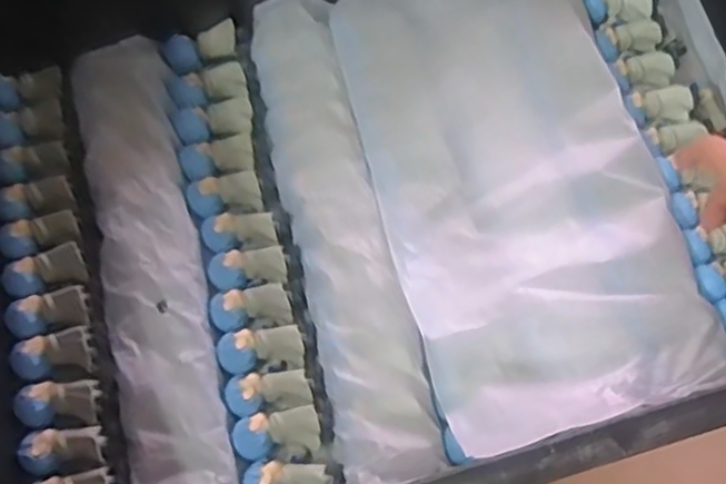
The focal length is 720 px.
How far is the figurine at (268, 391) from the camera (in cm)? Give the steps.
Edge pixels: (224, 400), (311, 382)
Actual size ≈ 5.7 cm
Size in pixels = √((311 - 224)² + (400 - 382)²) = 89 px
Distance = focal length × actual size / size in pixels = 720 × 5.7 / 89 = 46.1 cm
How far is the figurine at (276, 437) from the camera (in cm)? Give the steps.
Edge pixels: (232, 443), (321, 428)
Actual size ≈ 5.7 cm
Size in pixels = √((321 - 232)² + (443 - 428)²) = 90 px
Distance = focal length × actual size / size in pixels = 720 × 5.7 / 90 = 45.6 cm
